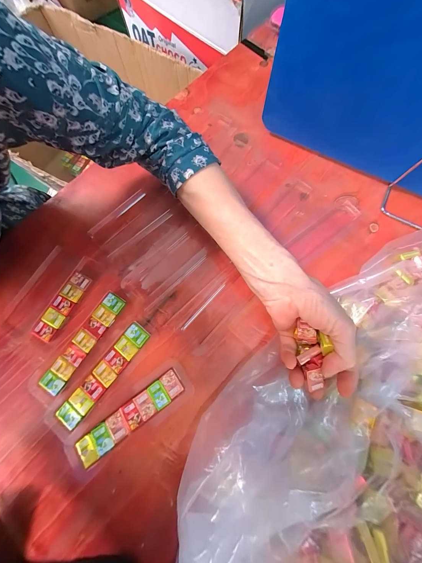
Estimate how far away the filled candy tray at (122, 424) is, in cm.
23.5
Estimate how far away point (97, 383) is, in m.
0.24
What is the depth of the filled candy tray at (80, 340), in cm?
25.7
